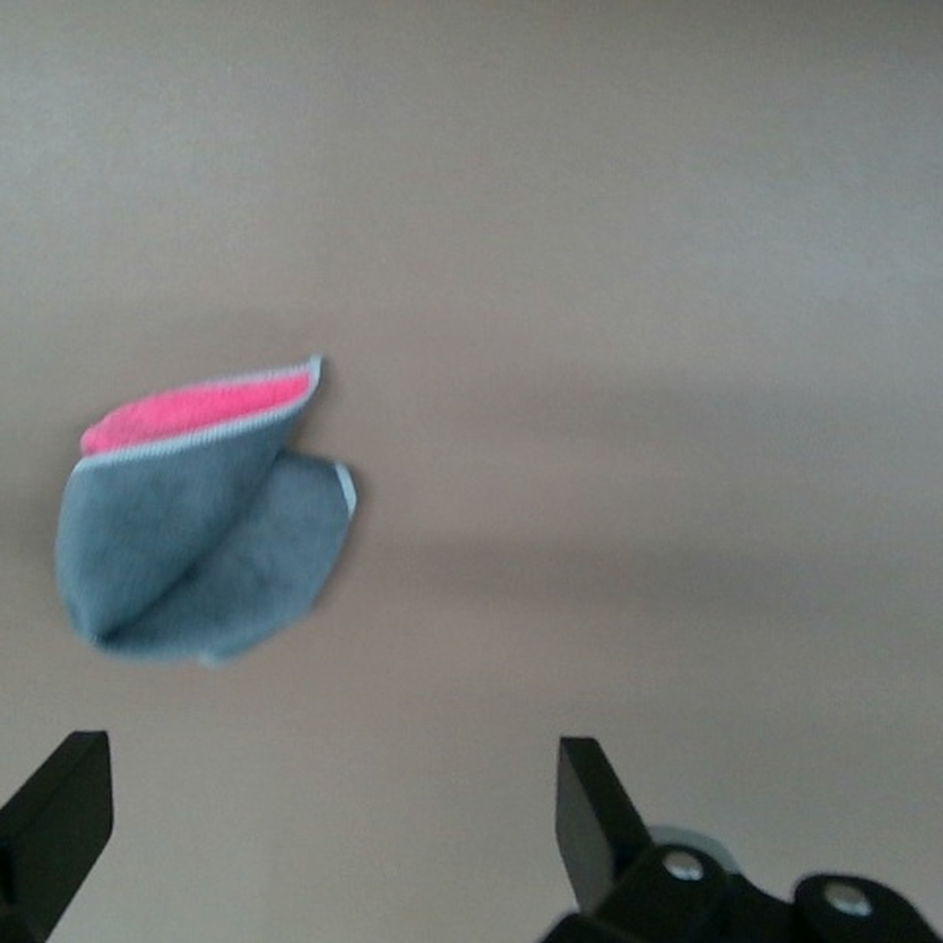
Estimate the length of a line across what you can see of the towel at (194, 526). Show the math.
True size ≈ 15.3 cm
Opposite edges: (56, 561), (353, 487)
Size in the image = √((353 − 56)² + (561 − 487)²) = 306 px
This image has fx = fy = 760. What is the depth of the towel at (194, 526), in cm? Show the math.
Distance from the camera = focal length × true size / size in the image = 760 × 15.3 / 306 = 38.0 cm
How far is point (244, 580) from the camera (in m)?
0.402
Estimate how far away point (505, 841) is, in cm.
47.0
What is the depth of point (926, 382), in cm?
39.5
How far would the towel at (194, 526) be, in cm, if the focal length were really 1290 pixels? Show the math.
Distance from the camera = focal length × true size / size in the image = 1290 × 15.3 / 306 = 64.5 cm
